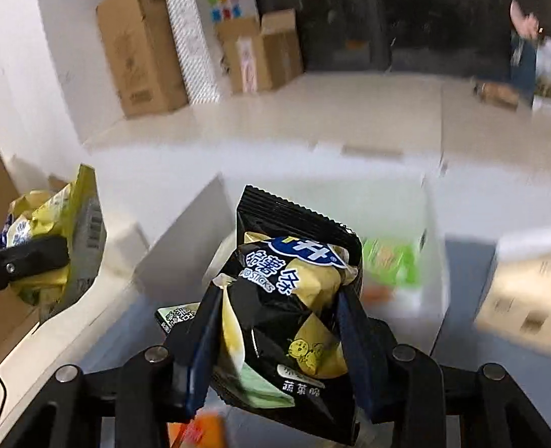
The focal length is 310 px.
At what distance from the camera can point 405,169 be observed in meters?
0.384

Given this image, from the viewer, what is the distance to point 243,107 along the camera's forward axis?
2.227 feet

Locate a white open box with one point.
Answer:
[429, 240]

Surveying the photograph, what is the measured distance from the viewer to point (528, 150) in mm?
333

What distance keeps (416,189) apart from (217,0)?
0.735 meters

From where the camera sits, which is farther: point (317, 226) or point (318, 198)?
point (318, 198)

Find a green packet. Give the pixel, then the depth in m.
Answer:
(389, 263), 0.378 m

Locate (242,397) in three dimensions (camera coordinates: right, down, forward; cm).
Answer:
(-1.1, 5.6, 8.9)

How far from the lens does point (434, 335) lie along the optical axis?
0.688ft

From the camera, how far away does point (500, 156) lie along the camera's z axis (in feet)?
1.085

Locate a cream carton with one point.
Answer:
(541, 300)

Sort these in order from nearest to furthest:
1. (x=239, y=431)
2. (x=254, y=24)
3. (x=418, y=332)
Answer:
(x=418, y=332) < (x=239, y=431) < (x=254, y=24)

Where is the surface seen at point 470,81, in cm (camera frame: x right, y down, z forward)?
(51.8, -37.4, 64.3)

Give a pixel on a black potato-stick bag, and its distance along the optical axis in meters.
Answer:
[288, 321], 0.091 meters

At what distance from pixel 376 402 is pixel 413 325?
16.9 cm

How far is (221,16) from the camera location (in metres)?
0.714

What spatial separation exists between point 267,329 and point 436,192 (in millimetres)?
376

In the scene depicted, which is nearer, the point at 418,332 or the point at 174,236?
the point at 418,332

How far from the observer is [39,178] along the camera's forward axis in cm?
107.9

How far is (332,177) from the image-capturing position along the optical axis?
15.26 inches

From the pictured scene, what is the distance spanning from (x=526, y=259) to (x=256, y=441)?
31.2cm
